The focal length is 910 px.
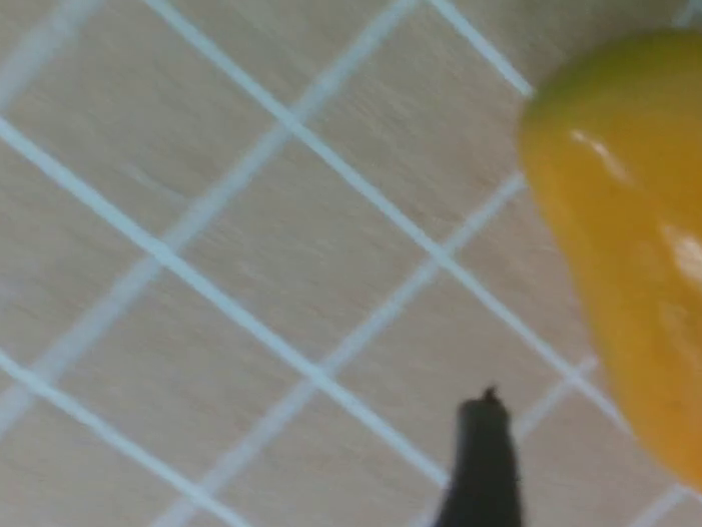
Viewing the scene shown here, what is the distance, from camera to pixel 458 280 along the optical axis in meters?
0.215

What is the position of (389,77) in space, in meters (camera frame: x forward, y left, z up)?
(0.199, -0.008, 0.041)

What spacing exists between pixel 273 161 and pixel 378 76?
30 mm

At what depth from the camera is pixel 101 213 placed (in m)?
0.196

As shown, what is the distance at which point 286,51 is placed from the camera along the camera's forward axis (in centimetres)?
19.4

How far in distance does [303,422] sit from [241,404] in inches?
0.62

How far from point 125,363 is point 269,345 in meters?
0.033

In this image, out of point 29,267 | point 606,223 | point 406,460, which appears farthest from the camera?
point 406,460

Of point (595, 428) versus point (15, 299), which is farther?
point (595, 428)

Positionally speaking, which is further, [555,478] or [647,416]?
[555,478]

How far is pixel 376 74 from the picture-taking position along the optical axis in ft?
0.650

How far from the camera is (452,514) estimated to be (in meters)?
0.088

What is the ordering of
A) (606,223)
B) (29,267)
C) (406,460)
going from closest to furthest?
(606,223) < (29,267) < (406,460)

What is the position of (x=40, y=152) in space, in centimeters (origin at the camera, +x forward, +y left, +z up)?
(19.0, 6.5, 2.3)

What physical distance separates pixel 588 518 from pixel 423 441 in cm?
5.3

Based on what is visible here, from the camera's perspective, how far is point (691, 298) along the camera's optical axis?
0.562ft

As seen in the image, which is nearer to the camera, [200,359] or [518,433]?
[200,359]

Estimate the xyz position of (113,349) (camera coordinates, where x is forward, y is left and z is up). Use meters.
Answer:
(0.204, 0.053, -0.019)

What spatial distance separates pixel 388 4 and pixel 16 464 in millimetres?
132

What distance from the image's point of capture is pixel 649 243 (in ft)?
0.559

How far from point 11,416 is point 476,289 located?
0.362ft

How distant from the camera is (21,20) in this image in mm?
183

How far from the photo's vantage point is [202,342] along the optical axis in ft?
0.682
